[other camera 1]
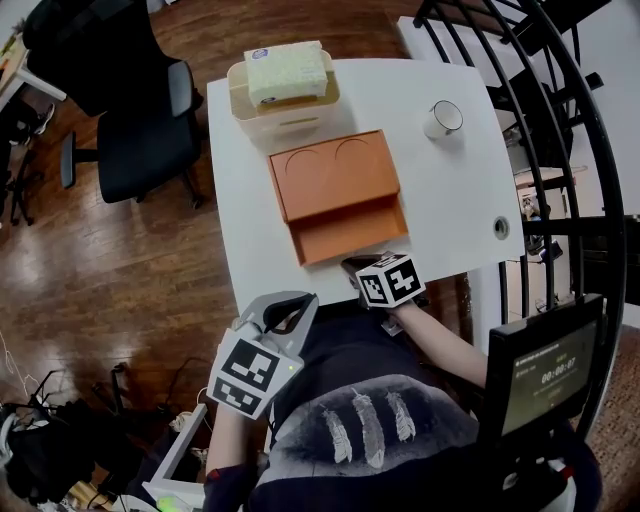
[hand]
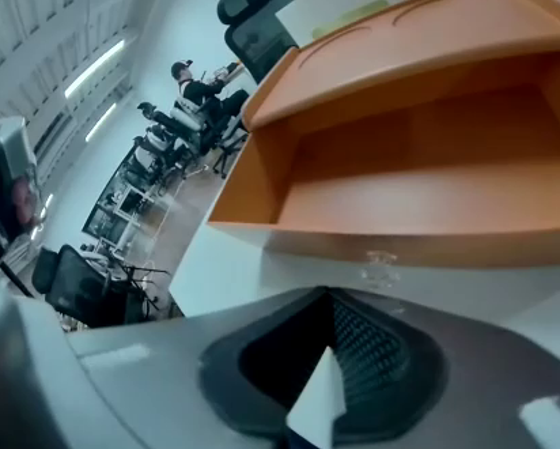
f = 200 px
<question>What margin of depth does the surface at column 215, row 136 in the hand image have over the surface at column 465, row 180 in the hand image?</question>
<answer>Approximately 215.6 cm</answer>
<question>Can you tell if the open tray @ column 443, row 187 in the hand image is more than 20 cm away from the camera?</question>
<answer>No</answer>
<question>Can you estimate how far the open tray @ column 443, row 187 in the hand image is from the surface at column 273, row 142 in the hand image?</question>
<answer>Approximately 14.9 cm</answer>
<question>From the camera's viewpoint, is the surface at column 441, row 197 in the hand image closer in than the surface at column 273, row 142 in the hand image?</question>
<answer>Yes</answer>
